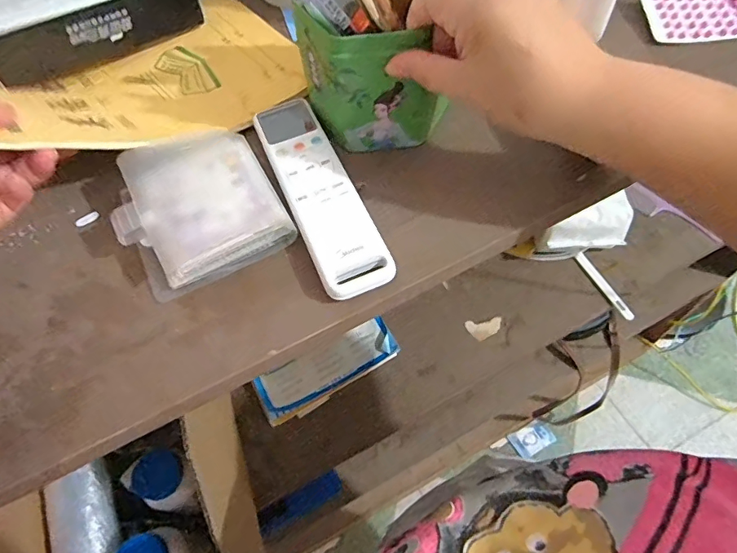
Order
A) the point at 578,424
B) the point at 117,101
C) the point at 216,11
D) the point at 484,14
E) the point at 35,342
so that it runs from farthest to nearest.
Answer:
the point at 578,424, the point at 216,11, the point at 117,101, the point at 35,342, the point at 484,14

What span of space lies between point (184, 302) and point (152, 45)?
27.3cm

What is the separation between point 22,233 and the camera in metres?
0.34

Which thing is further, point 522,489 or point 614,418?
point 614,418

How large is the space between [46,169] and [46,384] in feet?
0.43

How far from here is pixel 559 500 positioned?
0.28m

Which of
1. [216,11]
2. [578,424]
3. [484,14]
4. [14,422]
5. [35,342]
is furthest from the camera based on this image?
[578,424]

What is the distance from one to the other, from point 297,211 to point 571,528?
246mm

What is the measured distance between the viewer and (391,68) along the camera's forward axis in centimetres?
29.1

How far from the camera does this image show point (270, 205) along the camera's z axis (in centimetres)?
31.3

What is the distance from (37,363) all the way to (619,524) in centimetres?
34.3

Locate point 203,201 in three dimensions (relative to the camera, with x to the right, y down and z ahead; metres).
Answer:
(-0.108, -0.049, 0.312)

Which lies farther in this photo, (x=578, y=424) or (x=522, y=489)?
(x=578, y=424)

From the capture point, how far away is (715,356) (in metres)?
1.41

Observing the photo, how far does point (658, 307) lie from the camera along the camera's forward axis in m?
1.02

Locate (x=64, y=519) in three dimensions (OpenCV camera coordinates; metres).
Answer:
(-0.300, 0.240, 0.473)

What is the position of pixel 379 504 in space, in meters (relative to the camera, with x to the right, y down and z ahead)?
(0.029, 0.605, 1.271)

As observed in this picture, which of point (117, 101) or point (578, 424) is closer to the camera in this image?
point (117, 101)

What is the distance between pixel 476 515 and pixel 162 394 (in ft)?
0.65

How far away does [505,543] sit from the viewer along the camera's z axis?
271 mm

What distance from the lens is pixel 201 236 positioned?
0.30 meters

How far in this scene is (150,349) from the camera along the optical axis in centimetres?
29.1

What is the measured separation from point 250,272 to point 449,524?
0.647 ft
